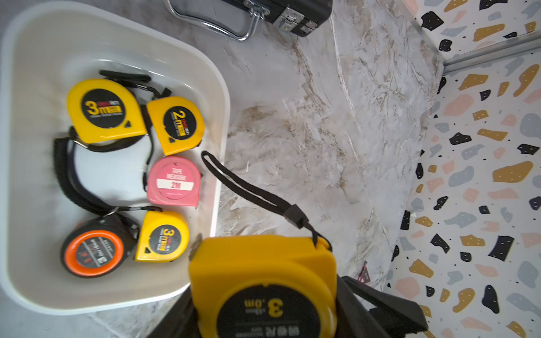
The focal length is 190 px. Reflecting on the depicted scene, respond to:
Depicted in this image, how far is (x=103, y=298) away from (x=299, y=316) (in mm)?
218

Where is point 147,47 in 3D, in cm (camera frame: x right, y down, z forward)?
(-11.7, -11.7, 18.5)

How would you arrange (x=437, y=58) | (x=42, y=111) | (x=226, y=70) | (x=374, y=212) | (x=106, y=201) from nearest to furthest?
(x=42, y=111) < (x=106, y=201) < (x=226, y=70) < (x=374, y=212) < (x=437, y=58)

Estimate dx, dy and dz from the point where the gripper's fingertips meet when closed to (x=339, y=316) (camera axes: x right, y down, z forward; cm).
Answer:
(2.7, 0.0, -2.3)

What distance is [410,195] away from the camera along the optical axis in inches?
22.71

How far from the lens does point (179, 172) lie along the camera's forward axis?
0.765 feet

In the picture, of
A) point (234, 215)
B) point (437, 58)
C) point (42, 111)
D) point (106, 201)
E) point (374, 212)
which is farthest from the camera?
point (437, 58)

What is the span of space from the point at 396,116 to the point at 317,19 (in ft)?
1.02

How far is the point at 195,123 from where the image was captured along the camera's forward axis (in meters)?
0.23

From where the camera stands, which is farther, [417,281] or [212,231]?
[417,281]

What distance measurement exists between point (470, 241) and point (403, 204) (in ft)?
0.50

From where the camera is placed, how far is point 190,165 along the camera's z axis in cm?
23.8

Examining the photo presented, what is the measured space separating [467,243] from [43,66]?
0.78 meters

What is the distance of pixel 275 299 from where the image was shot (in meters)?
0.07

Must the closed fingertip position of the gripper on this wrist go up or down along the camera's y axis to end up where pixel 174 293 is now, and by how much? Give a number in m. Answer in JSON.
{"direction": "down", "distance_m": 0.071}

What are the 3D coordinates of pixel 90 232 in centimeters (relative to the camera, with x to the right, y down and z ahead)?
(-17.6, 5.3, 18.9)

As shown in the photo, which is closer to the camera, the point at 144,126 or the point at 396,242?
the point at 144,126

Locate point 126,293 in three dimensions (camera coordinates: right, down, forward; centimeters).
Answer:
(-14.8, 11.5, 19.8)

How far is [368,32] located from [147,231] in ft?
1.62

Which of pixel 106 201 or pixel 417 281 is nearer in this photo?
pixel 106 201

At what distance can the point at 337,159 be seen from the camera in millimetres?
380

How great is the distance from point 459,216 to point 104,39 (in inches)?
29.17

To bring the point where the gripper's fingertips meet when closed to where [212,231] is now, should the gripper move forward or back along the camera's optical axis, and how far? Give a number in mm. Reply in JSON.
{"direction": "forward", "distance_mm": 122}

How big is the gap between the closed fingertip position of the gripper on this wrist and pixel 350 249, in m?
0.41

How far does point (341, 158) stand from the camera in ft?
1.27

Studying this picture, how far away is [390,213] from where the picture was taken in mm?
495

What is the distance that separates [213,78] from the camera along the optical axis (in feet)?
0.68
